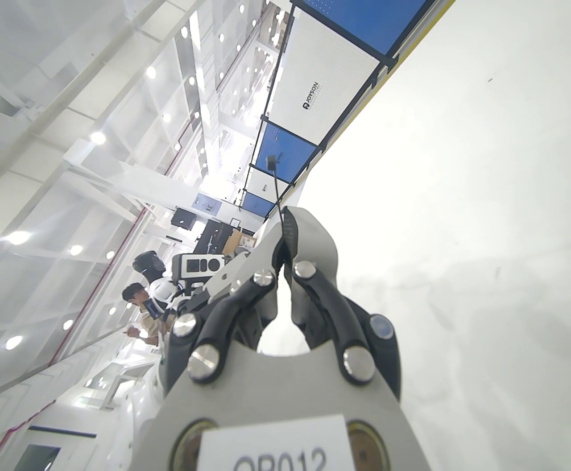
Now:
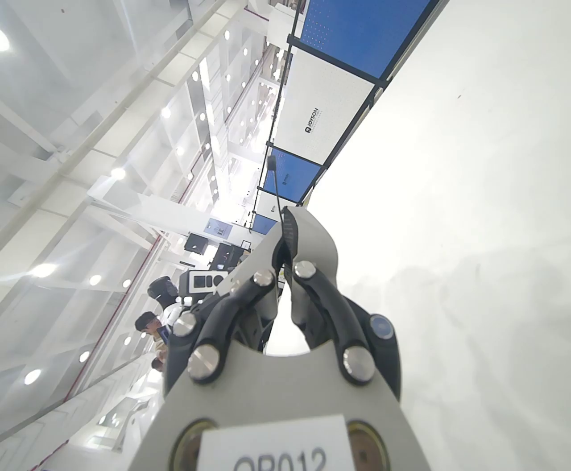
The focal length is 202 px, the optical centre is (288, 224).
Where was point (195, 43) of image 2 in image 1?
out of view
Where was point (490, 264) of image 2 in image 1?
[503, 269]
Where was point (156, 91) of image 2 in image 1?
[139, 46]
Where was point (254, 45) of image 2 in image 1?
[251, 2]
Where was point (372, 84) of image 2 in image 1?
[377, 61]
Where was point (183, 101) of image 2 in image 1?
[170, 60]
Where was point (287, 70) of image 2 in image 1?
[288, 36]
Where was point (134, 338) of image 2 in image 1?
[120, 308]
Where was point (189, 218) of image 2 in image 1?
[176, 191]
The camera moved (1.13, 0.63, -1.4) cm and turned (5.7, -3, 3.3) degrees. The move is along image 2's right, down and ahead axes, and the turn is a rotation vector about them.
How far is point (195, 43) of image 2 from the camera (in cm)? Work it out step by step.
Same point in image 1: out of view, so can't triangulate
Estimated depth ≈ 664.5 cm
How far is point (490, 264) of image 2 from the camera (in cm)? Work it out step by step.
Same point in image 1: (503, 269)
Lens distortion: small
With the camera's turn undone = (503, 269) rotated by (-5.7, 3, -3.3) degrees = (536, 280)
Shift in x = 536 - 490 = 46 px
Pixels from centre = 536 - 288 = 248 px
Depth = (focal length × move right - pixels from centre × move ahead) / shift = (202 × 1.13 - 248 × (-1.4)) / 46 = (228.26 - (-347.2)) / 46 = 575.46 / 46 = 12.5 cm
